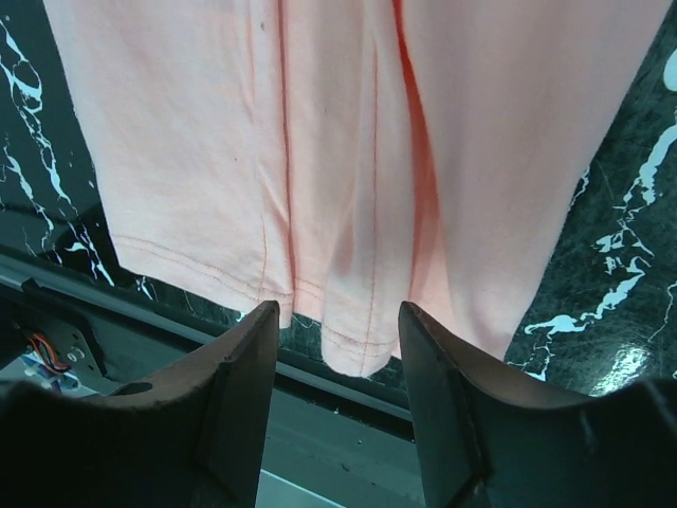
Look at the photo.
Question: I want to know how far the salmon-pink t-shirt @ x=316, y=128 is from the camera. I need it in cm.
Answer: 16.2

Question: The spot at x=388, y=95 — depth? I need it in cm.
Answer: 14.3

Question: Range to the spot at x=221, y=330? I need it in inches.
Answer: 10.6

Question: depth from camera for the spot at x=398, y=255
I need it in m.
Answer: 0.163

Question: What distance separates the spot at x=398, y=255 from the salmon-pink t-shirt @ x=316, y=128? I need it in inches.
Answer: 2.3

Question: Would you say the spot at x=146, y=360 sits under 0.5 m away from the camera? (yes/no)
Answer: Yes

